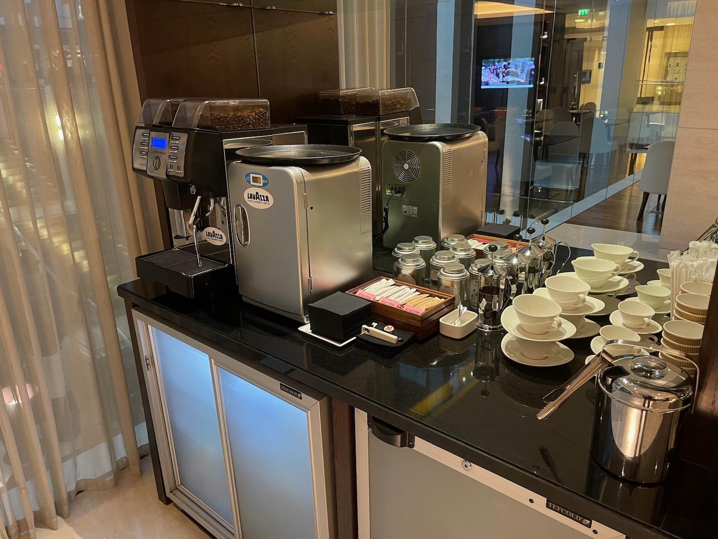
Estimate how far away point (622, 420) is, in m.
0.90
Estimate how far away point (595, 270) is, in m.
1.57
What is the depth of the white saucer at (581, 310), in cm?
144.4
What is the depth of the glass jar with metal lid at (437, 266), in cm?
168.4
